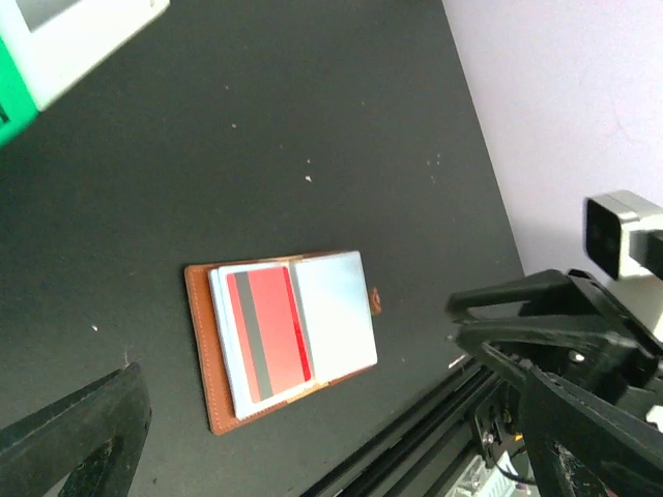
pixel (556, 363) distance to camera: 23.6 cm
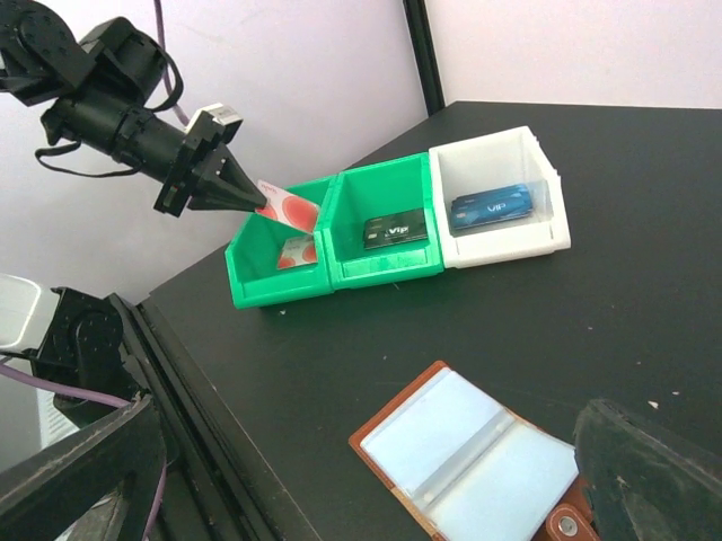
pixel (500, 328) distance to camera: 39.7 cm
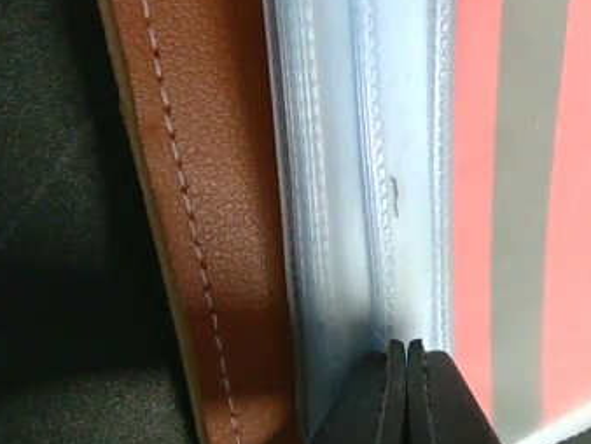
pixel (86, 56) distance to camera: 7.5 cm
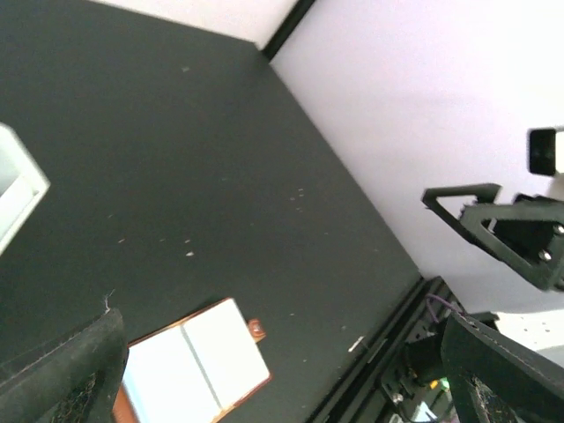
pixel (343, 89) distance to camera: 84.8 cm
